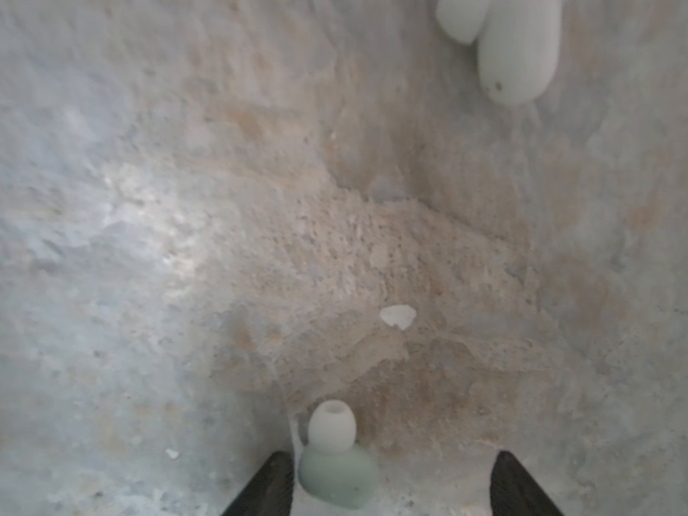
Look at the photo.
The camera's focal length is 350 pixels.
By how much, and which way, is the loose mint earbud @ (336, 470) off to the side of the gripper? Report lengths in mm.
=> Left 14 mm.
